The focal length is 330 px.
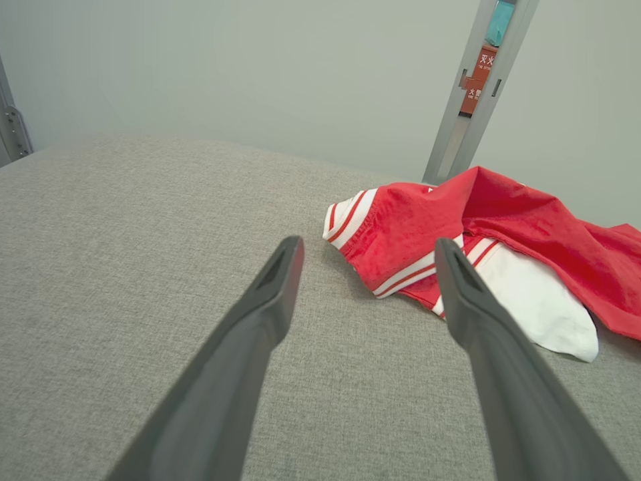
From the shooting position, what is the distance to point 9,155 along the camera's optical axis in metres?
0.81

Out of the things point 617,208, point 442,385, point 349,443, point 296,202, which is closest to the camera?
point 349,443

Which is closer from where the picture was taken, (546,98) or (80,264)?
(80,264)

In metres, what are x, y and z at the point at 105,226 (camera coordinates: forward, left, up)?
(0.291, 0.179, 0.012)

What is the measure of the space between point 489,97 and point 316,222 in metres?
0.55

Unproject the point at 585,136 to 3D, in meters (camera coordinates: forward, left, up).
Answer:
(0.648, -0.591, 0.233)

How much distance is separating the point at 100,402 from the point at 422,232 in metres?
0.23

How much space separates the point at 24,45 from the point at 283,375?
0.93 meters

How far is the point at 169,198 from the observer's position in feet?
1.08

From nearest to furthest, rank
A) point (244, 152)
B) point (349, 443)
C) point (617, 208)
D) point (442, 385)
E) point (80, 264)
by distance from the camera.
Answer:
point (349, 443) → point (442, 385) → point (80, 264) → point (244, 152) → point (617, 208)

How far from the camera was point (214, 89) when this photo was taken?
0.71 meters

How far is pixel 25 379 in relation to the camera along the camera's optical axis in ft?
0.62

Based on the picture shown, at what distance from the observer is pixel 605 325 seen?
0.26 metres

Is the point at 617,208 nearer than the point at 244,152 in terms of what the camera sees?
No

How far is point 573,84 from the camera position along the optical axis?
0.59m

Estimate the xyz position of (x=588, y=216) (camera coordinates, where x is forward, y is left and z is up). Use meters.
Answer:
(0.753, -0.688, 0.062)

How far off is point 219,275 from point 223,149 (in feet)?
0.84

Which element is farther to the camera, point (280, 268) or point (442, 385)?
point (442, 385)

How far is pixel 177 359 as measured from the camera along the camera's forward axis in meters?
0.21

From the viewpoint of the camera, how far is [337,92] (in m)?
0.68

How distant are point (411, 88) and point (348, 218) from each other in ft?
1.72

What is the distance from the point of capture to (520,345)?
6.4 cm

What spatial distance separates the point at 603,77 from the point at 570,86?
0.219 ft
